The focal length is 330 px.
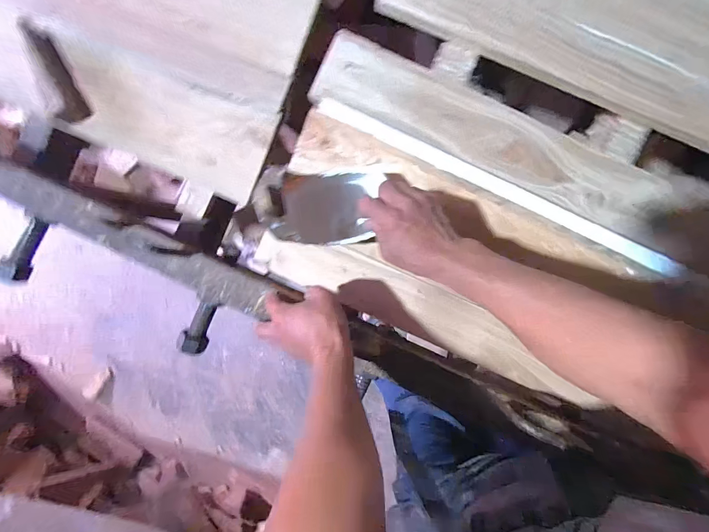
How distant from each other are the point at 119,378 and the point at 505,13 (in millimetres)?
1740

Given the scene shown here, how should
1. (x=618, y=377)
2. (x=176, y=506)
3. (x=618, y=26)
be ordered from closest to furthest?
(x=618, y=377), (x=618, y=26), (x=176, y=506)

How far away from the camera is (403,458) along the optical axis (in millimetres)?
524

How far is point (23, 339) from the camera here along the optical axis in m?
1.42

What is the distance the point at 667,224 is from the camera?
51.1 cm

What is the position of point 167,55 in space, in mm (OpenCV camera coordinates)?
(-317, -358, 563)

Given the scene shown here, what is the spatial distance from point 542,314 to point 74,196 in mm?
665

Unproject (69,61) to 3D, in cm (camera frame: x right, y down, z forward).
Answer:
(-48.2, -34.7, 56.0)

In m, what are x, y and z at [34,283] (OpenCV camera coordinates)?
(-1.337, 0.071, 1.381)

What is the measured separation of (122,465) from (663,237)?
1.99 metres

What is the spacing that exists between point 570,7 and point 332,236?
505mm

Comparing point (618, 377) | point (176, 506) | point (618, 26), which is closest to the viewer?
point (618, 377)

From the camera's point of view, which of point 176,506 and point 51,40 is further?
point 176,506

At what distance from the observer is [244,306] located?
19.53 inches

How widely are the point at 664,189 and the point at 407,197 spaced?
43.5 centimetres

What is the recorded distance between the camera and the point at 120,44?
0.56 m

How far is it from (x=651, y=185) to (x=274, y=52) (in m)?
0.63

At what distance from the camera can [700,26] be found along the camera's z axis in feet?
1.63

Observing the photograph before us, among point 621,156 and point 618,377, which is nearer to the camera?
point 618,377

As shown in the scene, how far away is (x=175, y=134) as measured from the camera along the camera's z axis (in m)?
0.54

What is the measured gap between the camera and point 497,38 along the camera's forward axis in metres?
0.52

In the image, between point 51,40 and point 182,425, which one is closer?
point 51,40

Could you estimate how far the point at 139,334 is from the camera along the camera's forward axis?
55.12 inches
